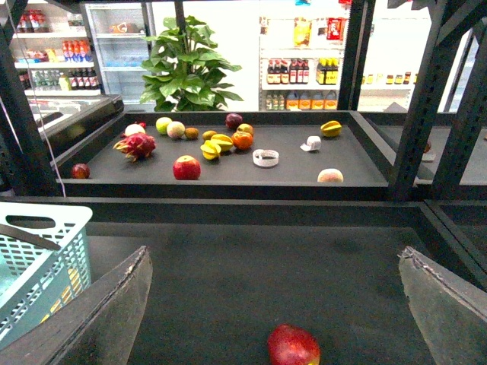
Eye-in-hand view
**how far do my fingers have to go to hit the red fruit at (293, 346), each way
[cm] Roughly is fine.**
7 cm right, 38 cm down and 21 cm forward in the hand's frame.

